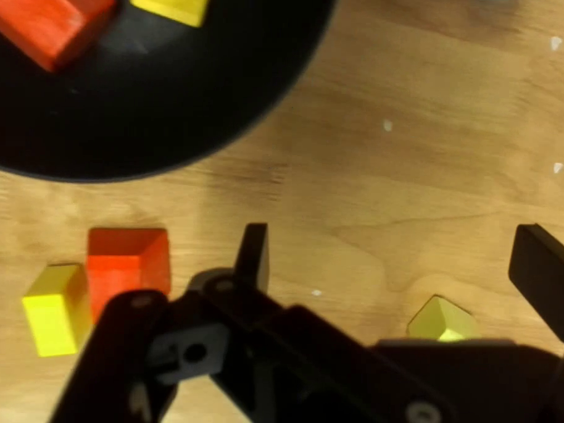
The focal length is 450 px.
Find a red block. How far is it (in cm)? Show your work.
Location: (126, 251)
Edges: (87, 275), (170, 271)
Span in the image = sqrt((170 - 87)^2 + (275 - 271)^2) = 83 px
Real span: about 4.3 cm
Depth = focal length * real span / span in the image = 450 * 4.3 / 83 = 23.3 cm
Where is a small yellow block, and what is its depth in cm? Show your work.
Location: (55, 300)
Edges: (50, 266), (63, 354)
Span in the image = sqrt((63 - 50)^2 + (354 - 266)^2) = 89 px
Real span: about 4.5 cm
Depth = focal length * real span / span in the image = 450 * 4.5 / 89 = 22.8 cm
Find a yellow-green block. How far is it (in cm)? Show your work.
Location: (442, 323)
Edges: (415, 315), (475, 323)
Span in the image = sqrt((475 - 415)^2 + (323 - 315)^2) = 61 px
Real span: about 3.7 cm
Depth = focal length * real span / span in the image = 450 * 3.7 / 61 = 27.3 cm
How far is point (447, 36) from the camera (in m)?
0.220
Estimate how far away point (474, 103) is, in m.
0.236
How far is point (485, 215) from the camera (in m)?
0.264
